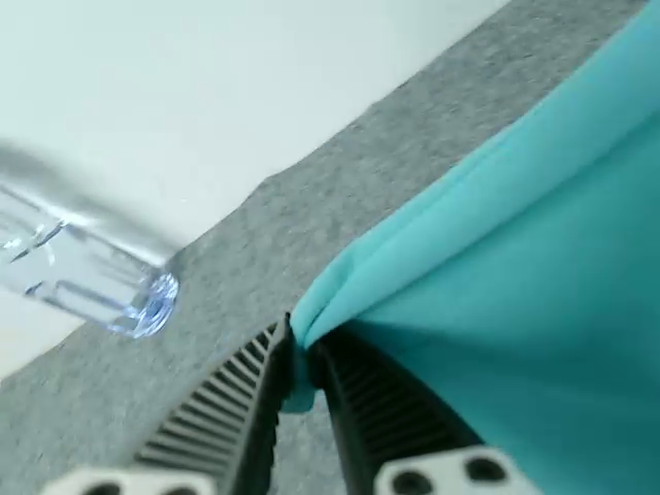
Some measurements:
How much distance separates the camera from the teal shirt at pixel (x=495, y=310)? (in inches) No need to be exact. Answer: 5 in
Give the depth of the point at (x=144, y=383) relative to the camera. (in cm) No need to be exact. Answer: 35 cm
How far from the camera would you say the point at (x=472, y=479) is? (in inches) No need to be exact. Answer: 3 in
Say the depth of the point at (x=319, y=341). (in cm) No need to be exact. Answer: 12 cm
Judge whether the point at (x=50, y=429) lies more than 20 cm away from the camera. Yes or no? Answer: yes
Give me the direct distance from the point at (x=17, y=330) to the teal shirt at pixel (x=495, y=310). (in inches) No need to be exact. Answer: 18 in
